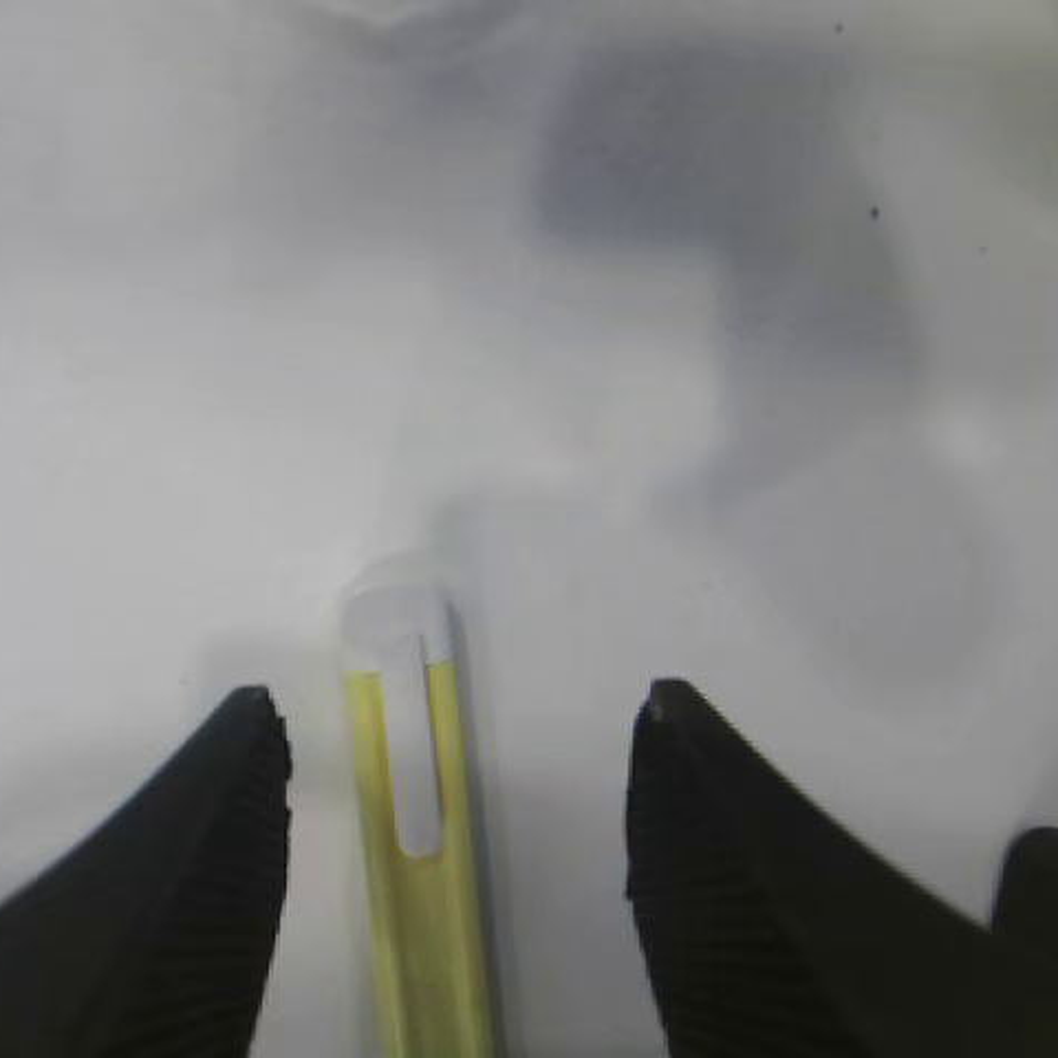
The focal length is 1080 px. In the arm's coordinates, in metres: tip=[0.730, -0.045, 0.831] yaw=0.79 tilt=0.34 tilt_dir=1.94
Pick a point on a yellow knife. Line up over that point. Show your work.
Yellow knife: pixel (417, 860)
Spot straight below the gripper: (419, 644)
Gap right in the image: about -0.001 m
Gap up in the image: about -0.029 m
Image right, in the arm's axes = (cos(yaw), sin(yaw)) = (cos(0.79), sin(0.79)) = (0.704, 0.710)
Image up, in the arm's axes = (-sin(yaw), cos(yaw)) = (-0.710, 0.704)
Move = gap right * image right + gap up * image up = -0.001 * (0.704, 0.710) + (-0.029) * (-0.710, 0.704) = (0.020, -0.021) m
Target = tip + move = (0.730, -0.045) + (0.020, -0.021) = (0.750, -0.066) m
Length of the move = sqrt(0.020^2 + (-0.021)^2) = 0.029 m
Lined up before the move (within 0.02 m)? 0.029 >= 0.02, so no
